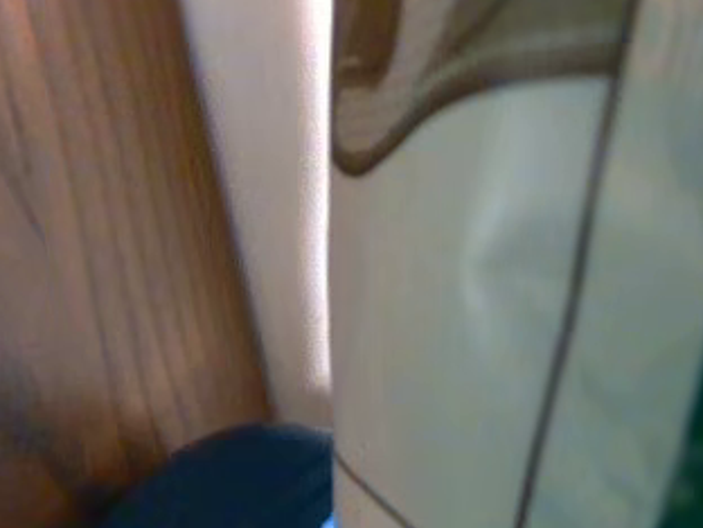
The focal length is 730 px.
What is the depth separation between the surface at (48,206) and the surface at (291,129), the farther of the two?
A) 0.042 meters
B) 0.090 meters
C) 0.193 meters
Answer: A)
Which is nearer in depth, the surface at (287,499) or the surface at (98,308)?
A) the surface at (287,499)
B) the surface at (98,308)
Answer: A)
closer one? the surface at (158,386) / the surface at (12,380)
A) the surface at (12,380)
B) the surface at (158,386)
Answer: A)
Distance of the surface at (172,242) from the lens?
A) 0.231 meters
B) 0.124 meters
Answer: A)
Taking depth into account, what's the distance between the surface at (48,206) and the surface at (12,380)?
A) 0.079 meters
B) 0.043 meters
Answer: B)
